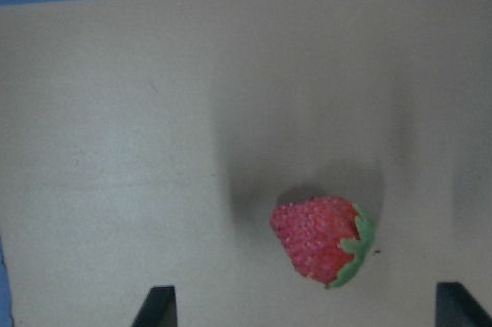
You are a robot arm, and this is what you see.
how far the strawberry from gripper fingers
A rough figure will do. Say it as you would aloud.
Twenty-four millimetres
